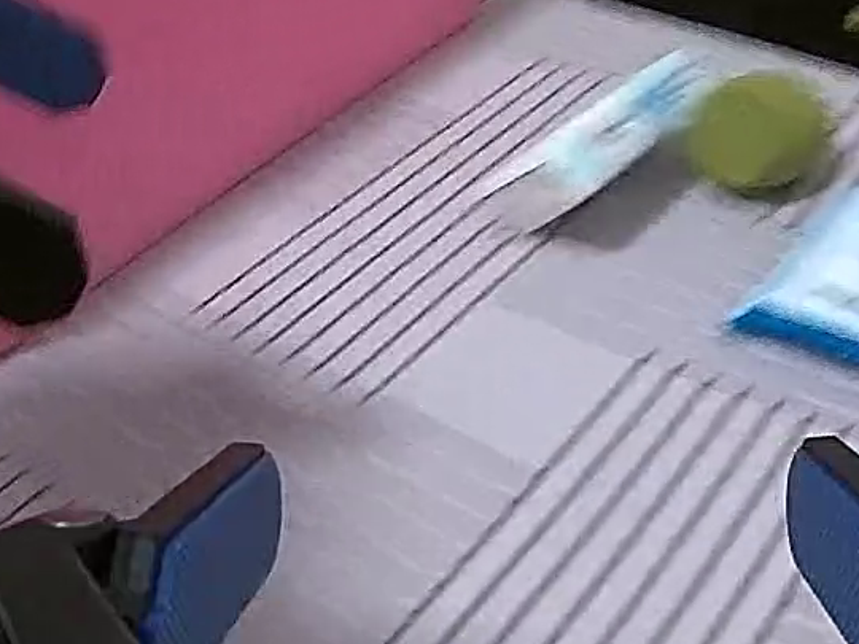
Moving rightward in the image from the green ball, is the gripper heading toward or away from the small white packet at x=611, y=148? away from
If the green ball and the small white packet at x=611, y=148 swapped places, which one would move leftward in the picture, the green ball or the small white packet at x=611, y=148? the green ball
